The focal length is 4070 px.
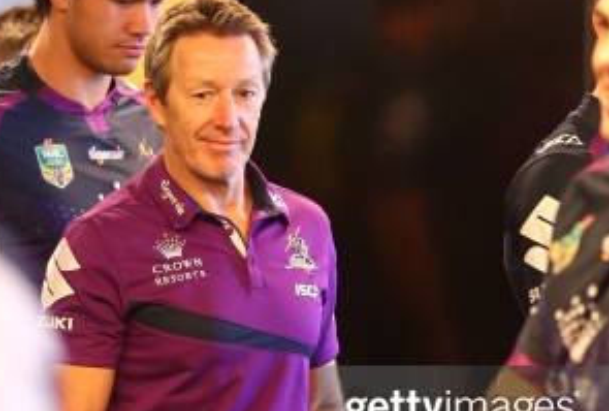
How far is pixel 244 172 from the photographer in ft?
25.5

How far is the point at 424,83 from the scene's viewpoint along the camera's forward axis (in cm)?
954

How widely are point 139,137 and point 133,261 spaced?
5.27 ft

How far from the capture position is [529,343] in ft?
17.5

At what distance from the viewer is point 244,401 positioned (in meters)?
7.22

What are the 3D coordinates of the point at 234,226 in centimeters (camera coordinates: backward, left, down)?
(-745, 13, 4)

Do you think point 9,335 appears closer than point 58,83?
Yes

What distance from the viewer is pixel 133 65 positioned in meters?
8.86

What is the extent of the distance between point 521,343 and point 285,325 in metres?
1.96

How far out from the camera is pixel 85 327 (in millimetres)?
7236

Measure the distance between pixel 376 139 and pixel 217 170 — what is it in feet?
7.32

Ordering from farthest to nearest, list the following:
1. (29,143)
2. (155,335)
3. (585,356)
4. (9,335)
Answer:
(29,143) → (155,335) → (585,356) → (9,335)

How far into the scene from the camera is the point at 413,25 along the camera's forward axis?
9.55 metres

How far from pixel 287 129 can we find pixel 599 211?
4276mm

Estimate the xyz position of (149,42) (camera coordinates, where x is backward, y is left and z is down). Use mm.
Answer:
(-7752, 295, -311)

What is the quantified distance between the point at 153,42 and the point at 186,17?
0.47 feet

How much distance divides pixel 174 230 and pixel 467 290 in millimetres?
2229

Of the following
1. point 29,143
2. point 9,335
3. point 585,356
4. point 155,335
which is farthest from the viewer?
point 29,143

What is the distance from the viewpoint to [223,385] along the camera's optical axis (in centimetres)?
720

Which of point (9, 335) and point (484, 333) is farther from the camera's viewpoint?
point (484, 333)

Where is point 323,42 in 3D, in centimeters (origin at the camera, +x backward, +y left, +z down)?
(-961, -4, -38)

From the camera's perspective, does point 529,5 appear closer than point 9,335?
No

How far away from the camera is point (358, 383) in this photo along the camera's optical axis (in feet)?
28.0
